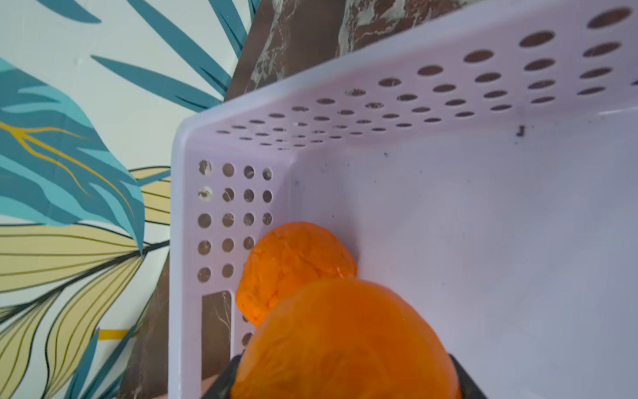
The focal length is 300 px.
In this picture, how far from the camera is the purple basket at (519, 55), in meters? 0.083 m.
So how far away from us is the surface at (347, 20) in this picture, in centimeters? 20.4 cm.
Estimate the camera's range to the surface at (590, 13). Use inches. 2.6 in.
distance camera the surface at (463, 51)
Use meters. 0.083 m.
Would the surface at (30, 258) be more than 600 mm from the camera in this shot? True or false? False.
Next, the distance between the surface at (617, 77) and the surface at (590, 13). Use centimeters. 4.2 cm.
